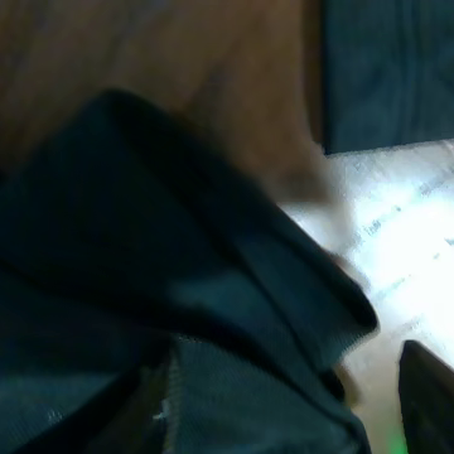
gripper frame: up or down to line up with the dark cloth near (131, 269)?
up
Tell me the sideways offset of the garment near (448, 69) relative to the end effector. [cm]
3.4 cm to the right
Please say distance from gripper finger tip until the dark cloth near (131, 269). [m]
0.043 m
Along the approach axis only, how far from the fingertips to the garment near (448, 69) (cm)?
2.1 cm
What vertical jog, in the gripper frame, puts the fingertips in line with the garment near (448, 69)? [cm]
6.5 cm up
